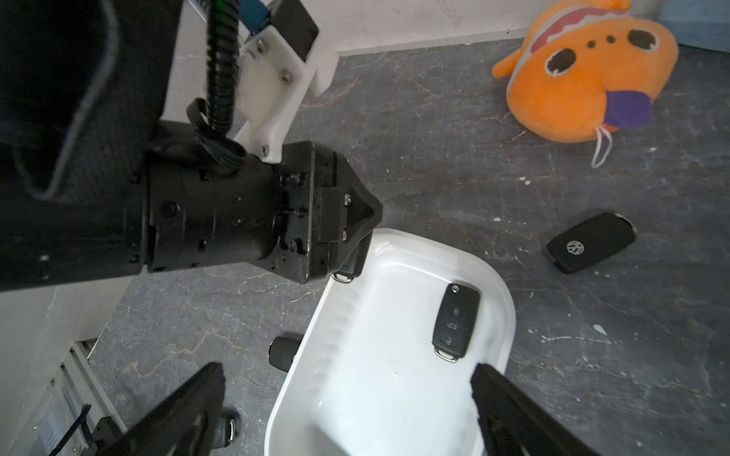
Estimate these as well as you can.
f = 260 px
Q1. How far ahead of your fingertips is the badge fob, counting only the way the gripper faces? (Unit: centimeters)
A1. In the gripper's forward direction, the gap from the tips to the badge fob measures 14.2 cm.

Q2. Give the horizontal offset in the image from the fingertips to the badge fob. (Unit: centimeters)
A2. The left-right offset of the badge fob with respect to the end effector is 21.6 cm to the right.

